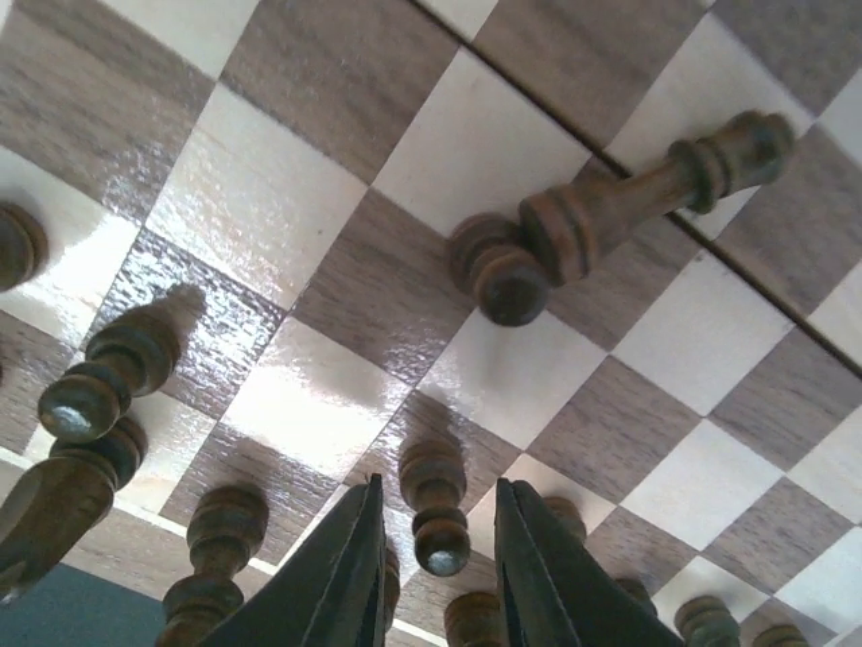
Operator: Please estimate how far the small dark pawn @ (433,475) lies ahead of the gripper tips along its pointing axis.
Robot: 15 mm in the pointing direction.
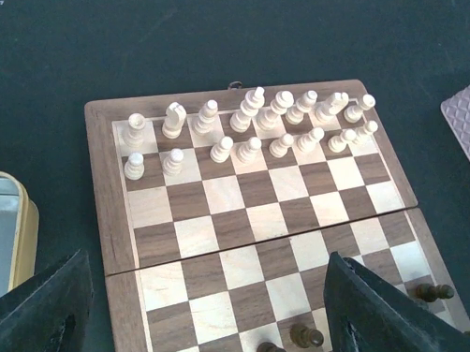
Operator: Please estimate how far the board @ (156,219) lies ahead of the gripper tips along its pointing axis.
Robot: 158 mm in the pointing direction.
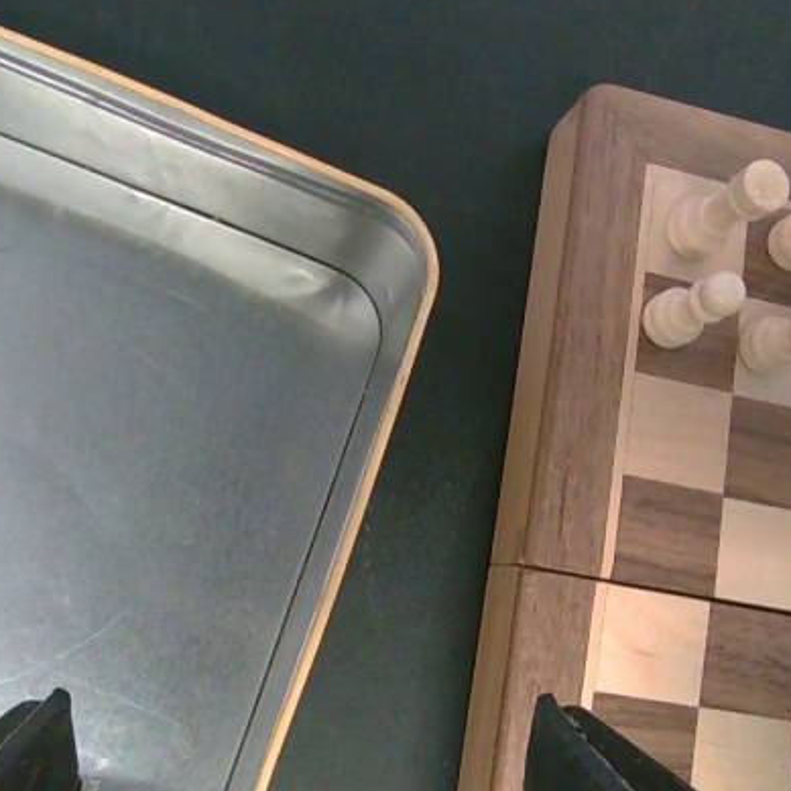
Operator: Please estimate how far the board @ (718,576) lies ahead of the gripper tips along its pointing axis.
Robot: 114 mm in the pointing direction.
